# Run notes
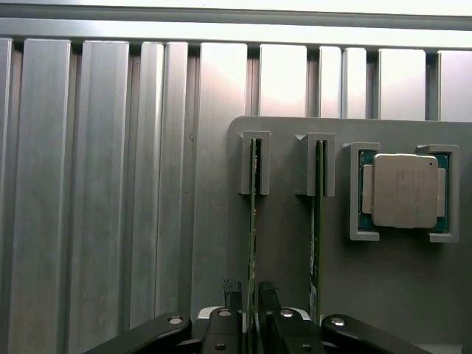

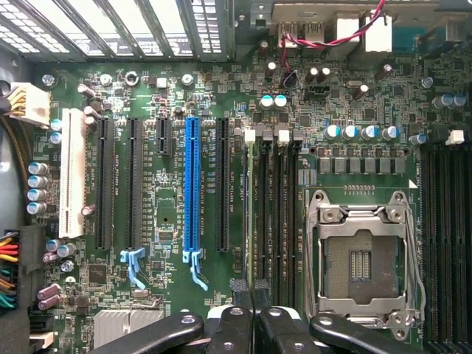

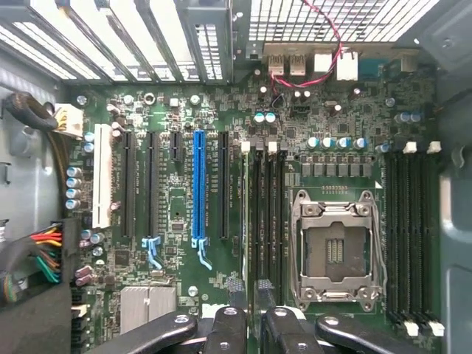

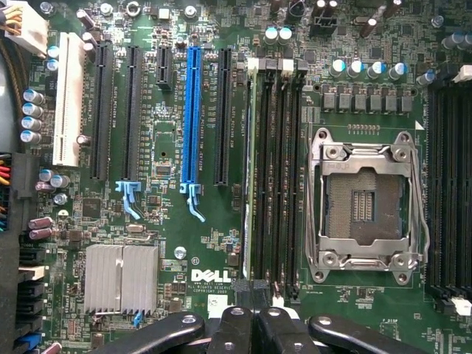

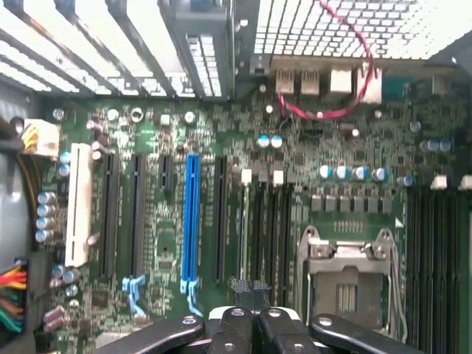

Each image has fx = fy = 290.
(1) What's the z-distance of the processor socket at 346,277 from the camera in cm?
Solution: 21.4 centimeters
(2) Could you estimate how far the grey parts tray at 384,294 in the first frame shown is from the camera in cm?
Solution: 18.0 centimeters
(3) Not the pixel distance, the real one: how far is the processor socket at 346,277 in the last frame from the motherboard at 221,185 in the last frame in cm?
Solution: 11.5 centimeters
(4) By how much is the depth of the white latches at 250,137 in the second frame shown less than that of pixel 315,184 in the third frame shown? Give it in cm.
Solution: 6.5 centimeters
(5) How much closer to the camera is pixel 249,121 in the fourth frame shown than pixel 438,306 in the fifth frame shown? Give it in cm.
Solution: 3.3 centimeters
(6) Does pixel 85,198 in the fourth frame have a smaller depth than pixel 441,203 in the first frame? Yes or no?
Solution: No
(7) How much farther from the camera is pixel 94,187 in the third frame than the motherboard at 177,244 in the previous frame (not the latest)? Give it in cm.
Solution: 4.1 centimeters
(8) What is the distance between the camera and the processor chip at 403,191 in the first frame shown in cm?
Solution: 16.8 centimeters
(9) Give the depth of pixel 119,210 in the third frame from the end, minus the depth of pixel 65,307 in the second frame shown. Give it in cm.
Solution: 4.9 centimeters
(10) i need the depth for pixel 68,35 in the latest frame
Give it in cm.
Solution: 13.4 centimeters
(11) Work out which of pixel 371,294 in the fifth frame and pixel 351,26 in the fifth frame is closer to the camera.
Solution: Pixel 351,26 in the fifth frame
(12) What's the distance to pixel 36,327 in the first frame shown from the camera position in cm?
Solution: 18.6 centimeters
